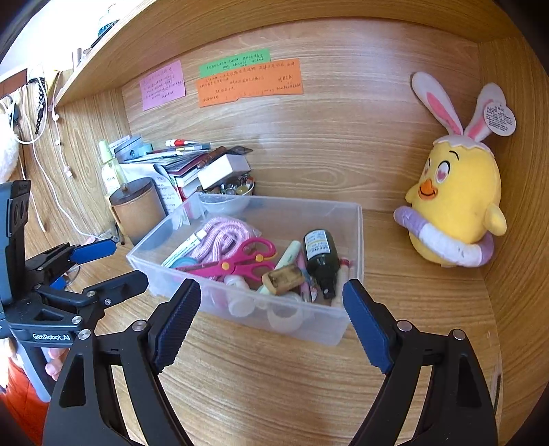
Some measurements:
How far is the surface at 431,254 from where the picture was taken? 21.0 centimeters
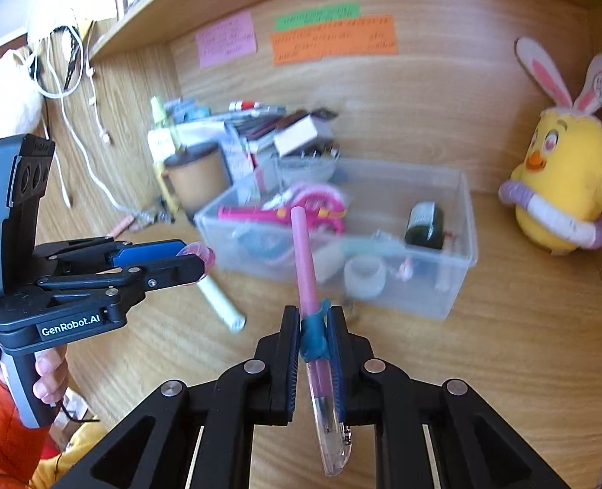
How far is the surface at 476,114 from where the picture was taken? 29.1 centimeters
